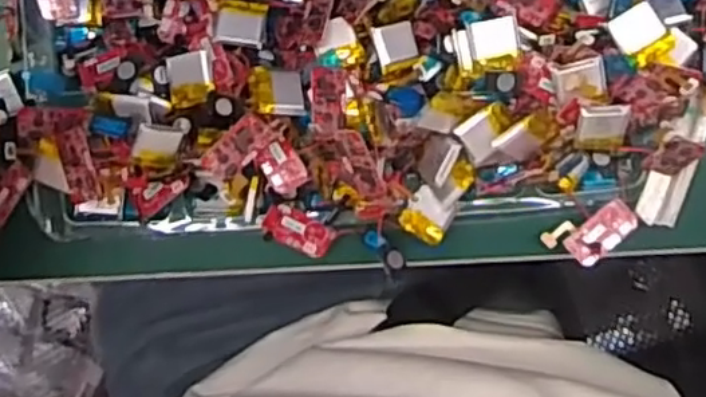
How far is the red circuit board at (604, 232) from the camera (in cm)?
33.8
